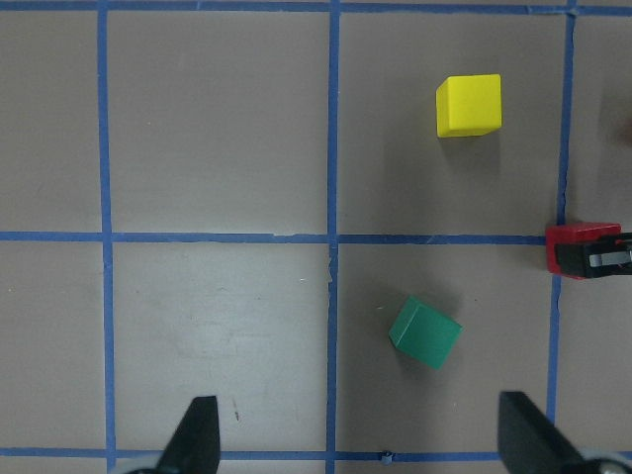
dist the surface at <21, 276> to the surface at <387, 322>: 0.39 m
est. distance the surface at <231, 30> to the surface at <135, 269>: 0.27 m
range the surface at <266, 372> to the surface at <348, 330>: 0.10 m
camera range to the surface at <135, 269>: 0.49 m
the surface at <554, 328> camera distance: 0.49 m
distance camera to the surface at <21, 276>: 0.49 m
